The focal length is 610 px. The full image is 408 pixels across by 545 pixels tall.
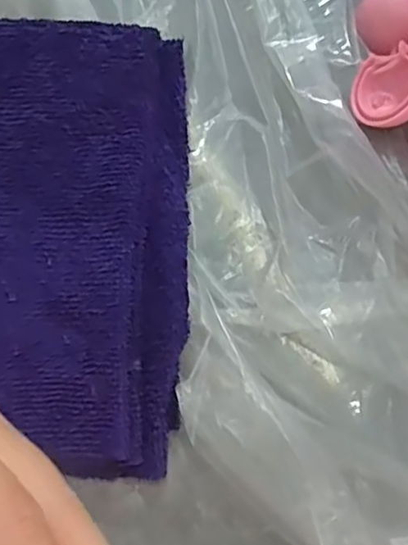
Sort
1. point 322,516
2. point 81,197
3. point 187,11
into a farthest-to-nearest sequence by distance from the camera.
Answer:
point 187,11, point 81,197, point 322,516

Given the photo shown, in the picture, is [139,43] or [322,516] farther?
[139,43]

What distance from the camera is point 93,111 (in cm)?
20.3

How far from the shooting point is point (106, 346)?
0.621 feet

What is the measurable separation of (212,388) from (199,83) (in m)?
0.109

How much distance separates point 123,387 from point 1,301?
0.049 meters

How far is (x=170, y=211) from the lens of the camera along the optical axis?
0.200m

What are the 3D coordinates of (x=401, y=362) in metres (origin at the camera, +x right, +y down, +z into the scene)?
(0.064, 0.029, 0.196)

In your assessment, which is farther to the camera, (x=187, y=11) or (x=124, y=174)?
(x=187, y=11)

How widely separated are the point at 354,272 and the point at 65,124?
0.356 ft

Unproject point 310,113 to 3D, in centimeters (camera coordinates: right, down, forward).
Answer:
(3.6, -5.4, 20.2)

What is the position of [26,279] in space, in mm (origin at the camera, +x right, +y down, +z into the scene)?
(-57, 2, 197)

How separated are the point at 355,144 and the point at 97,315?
99mm

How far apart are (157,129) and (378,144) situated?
0.080 metres

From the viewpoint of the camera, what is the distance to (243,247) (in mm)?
209

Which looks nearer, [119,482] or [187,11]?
[119,482]

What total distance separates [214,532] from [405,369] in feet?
0.261

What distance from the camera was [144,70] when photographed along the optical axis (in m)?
0.208

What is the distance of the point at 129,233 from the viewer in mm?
193

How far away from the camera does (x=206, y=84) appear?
220 millimetres

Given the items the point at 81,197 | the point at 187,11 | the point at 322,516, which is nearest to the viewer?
the point at 322,516

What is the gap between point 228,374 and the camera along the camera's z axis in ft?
0.633

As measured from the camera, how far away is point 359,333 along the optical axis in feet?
0.651
